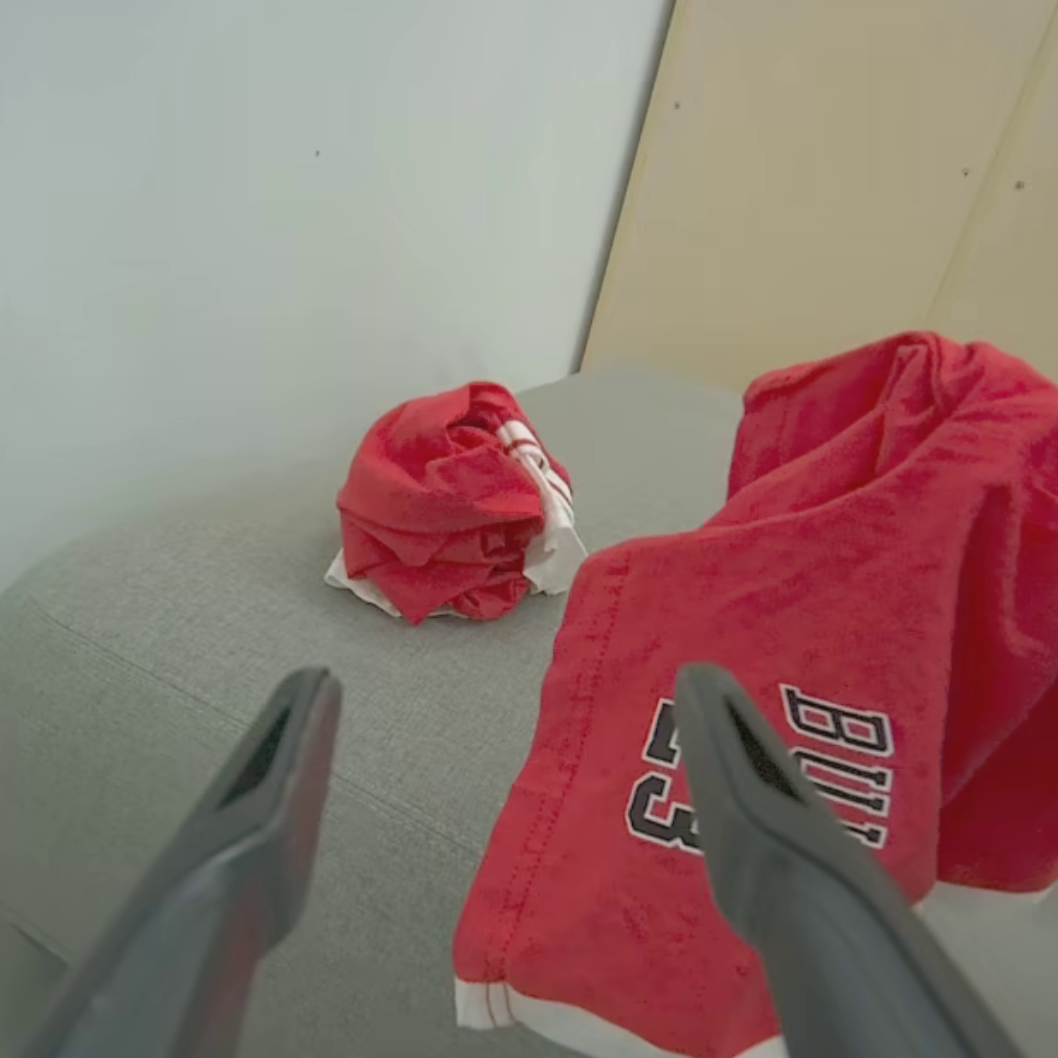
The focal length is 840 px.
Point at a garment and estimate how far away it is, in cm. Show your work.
Location: (457, 497)
Edge pixels: (412, 402), (472, 616)
Apparent span = √((472 - 412)² + (616 - 402)²) = 222 px
True span ≈ 12.0 cm
Depth = focal length × true span / apparent span = 840 × 12.0 / 222 = 45.4 cm
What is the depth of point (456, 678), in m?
0.446
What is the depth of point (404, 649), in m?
0.459
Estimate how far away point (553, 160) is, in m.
1.308
